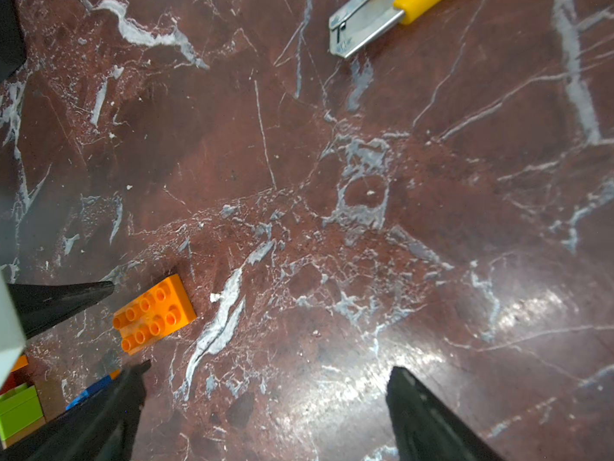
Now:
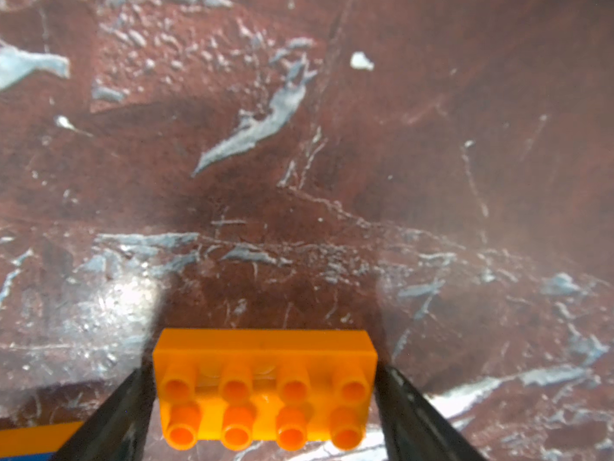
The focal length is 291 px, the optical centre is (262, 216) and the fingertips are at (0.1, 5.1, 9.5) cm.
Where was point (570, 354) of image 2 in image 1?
[258, 237]
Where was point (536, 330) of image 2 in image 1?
[235, 234]
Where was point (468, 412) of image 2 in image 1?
[241, 294]
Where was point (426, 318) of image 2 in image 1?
[193, 255]
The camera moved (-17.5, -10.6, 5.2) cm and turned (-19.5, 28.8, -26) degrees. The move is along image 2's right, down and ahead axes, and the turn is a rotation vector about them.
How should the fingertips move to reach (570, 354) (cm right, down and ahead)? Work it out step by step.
Match in image 1: (258, 237)
Lens distortion: small
Without the rotation = (258, 237) rotated by (19.5, -28.8, 26) degrees = (112, 90)
Parallax in x = 112 - 570 = -458 px
Pixels from centre = 112 - 262 = -150 px
Depth = (focal length × move right - pixels from centre × move ahead) / parallax = (291 × (-17.5) - (-150) × 5.2) / (-458) = (-5092.5 - (-780)) / (-458) = -4312.5 / (-458) = 9.4 cm
Right of the camera ≈ 10.0 cm
Down from the camera ≈ 4.2 cm
Offset = (right, down, depth) - fingertips = (10.0, 4.2, 9.4) - (0.1, 5.1, 9.5) = (9.9, -0.9, -0.1) cm
Between the fingers? no
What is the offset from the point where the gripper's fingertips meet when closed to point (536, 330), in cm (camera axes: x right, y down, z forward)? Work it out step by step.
Match in image 1: (235, 234)
Lens distortion: small
Without the rotation = (235, 234) rotated by (19.5, -28.8, 26) degrees = (83, 70)
Parallax in x = 83 - 536 = -453 px
Pixels from centre = 83 - 262 = -179 px
Depth = (focal length × move right - pixels from centre × move ahead) / parallax = (291 × (-17.5) - (-179) × 5.2) / (-453) = (-5092.5 - (-930.8)) / (-453) = -4161.7 / (-453) = 9.2 cm
Right of the camera ≈ 8.7 cm
Down from the camera ≈ 3.4 cm
Offset = (right, down, depth) - fingertips = (8.7, 3.4, 9.2) - (0.1, 5.1, 9.5) = (8.6, -1.7, -0.3) cm
Between the fingers? no
